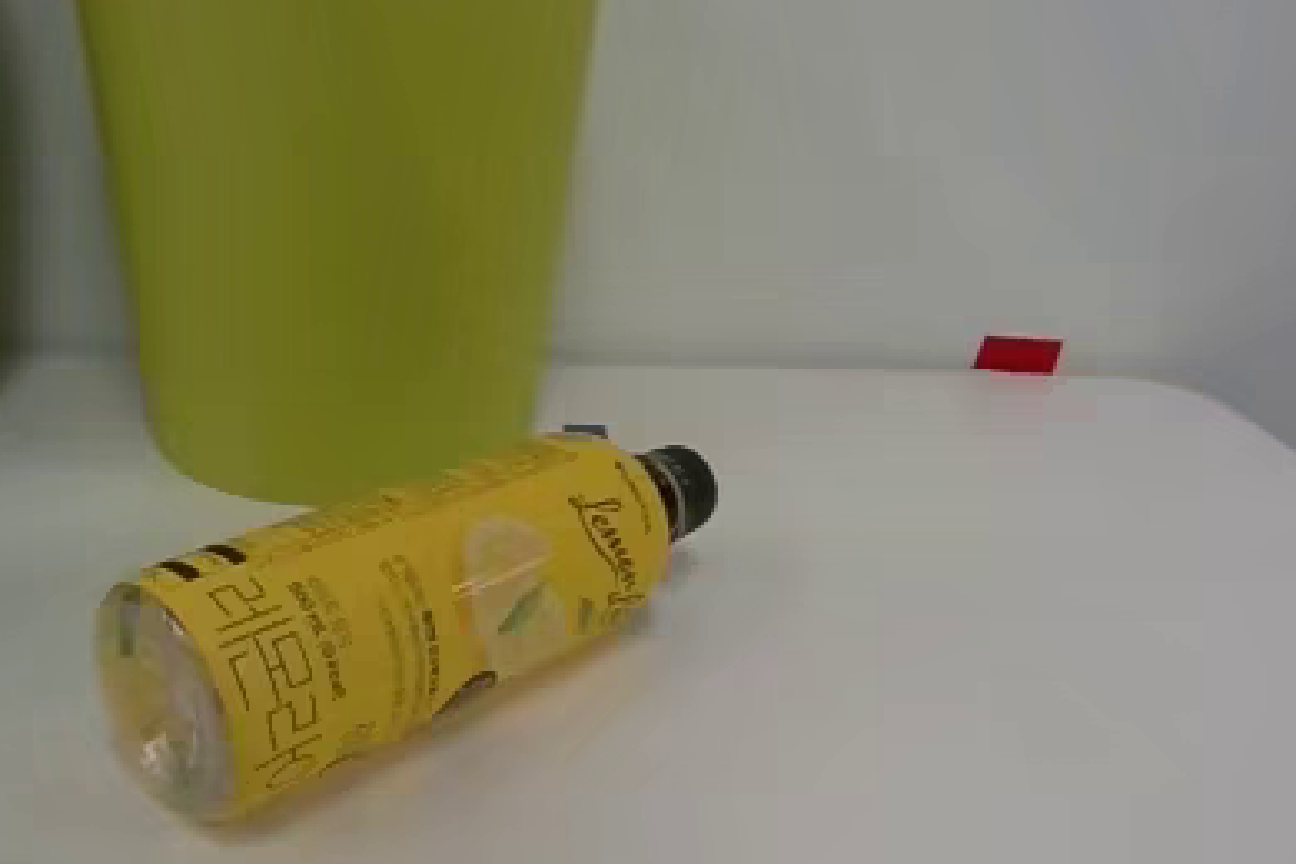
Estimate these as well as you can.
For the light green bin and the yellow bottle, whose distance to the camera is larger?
the light green bin

